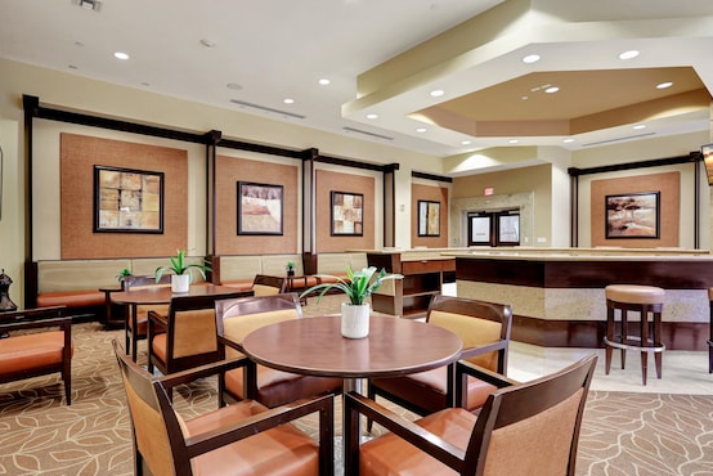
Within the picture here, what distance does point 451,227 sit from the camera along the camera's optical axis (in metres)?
11.8

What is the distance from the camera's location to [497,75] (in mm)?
4391

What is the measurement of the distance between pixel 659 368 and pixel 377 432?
2821mm

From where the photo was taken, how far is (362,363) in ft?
4.96

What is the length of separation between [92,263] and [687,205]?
11.5 meters

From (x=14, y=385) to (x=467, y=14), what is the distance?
18.7 ft

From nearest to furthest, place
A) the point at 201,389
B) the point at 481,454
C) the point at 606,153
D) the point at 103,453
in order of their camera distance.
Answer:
the point at 481,454 → the point at 103,453 → the point at 201,389 → the point at 606,153

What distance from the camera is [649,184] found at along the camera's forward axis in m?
8.75

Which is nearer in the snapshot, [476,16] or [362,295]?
[362,295]

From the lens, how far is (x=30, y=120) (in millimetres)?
5385

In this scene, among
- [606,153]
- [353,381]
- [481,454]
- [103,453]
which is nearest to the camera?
[481,454]

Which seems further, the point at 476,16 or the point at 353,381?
the point at 476,16

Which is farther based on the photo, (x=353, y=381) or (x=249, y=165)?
(x=249, y=165)

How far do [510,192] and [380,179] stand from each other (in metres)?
3.50

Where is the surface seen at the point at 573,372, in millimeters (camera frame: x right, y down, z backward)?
(613, 380, -1083)

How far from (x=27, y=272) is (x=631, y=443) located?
7.10 meters

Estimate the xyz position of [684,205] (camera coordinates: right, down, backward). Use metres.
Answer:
(7.02, -0.70, -8.28)

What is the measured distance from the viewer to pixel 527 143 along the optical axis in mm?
8043

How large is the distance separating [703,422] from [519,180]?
8.09m

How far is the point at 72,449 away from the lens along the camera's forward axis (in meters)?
2.32

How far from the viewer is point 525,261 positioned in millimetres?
4315

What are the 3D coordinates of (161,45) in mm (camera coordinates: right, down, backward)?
(-2511, -2475, -4921)

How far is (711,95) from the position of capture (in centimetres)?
554
